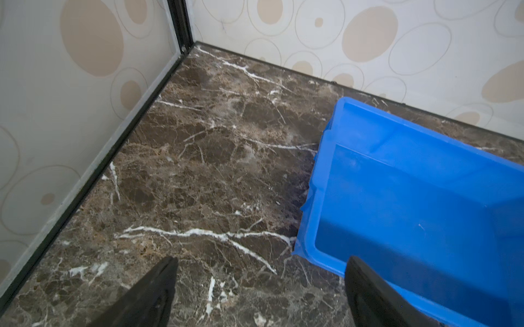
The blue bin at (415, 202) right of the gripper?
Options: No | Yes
Yes
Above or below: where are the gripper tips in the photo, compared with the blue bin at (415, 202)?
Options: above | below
below
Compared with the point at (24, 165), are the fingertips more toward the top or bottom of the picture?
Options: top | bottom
bottom
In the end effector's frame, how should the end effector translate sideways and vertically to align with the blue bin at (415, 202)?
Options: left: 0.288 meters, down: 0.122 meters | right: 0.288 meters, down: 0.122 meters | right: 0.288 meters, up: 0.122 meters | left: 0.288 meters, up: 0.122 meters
right: 0.288 meters, down: 0.122 meters
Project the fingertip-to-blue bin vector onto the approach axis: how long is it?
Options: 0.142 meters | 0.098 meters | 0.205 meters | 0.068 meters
0.205 meters
